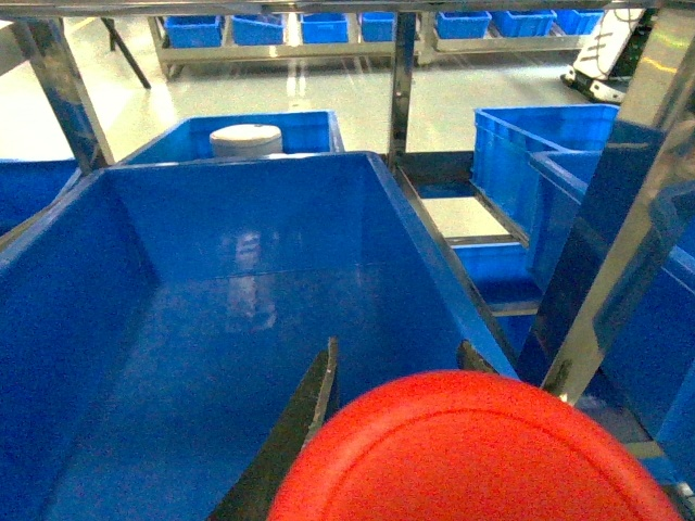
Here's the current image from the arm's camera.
For pixel <313, 122> and pixel <445, 496>, which is farther from the camera? Answer in JSON.
=> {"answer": "pixel <313, 122>"}
dist pixel <621, 488> to pixel <67, 234> (centimetres)? Answer in JSON.
=> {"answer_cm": 49.9}
Find the depth of the deep blue bin at <239, 325>. Measure in centimetres. Answer in JSON.
=> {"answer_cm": 54.6}
